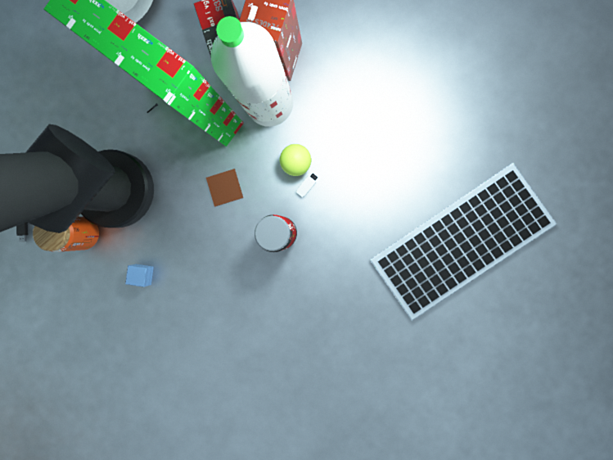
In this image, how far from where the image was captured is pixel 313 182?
83.4 cm

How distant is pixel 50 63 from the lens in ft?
2.88

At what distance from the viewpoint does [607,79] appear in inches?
31.70

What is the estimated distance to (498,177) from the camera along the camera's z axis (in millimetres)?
805

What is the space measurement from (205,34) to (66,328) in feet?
1.95

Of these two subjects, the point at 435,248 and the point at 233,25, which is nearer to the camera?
the point at 233,25

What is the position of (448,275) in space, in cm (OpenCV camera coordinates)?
(24.7, 7.9, 80.8)

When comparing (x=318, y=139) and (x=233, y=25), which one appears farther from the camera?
(x=318, y=139)

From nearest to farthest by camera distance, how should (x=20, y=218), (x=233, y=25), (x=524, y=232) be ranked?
(x=20, y=218) < (x=233, y=25) < (x=524, y=232)

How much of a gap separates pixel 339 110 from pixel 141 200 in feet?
1.28

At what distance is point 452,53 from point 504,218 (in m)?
0.31

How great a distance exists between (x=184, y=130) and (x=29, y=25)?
1.197 feet

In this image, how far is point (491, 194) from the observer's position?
0.80 m

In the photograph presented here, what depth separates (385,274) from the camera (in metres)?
0.82

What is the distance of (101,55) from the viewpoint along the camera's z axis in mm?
871

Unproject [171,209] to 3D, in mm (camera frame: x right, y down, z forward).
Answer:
(-251, -39, 861)

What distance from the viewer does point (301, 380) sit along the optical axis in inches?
33.21
